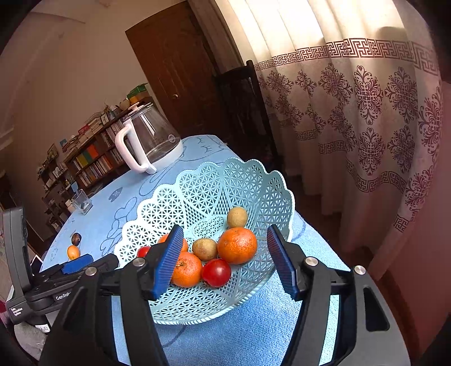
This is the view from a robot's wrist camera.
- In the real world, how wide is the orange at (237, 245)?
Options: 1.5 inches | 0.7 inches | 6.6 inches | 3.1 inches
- 1.5 inches
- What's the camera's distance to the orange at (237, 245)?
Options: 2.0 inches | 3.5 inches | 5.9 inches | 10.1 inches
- 5.9 inches
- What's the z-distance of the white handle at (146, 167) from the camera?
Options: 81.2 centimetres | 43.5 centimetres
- 43.5 centimetres
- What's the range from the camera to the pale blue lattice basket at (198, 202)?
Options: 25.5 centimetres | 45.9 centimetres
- 25.5 centimetres
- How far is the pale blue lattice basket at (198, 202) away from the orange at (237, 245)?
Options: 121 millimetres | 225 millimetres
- 121 millimetres
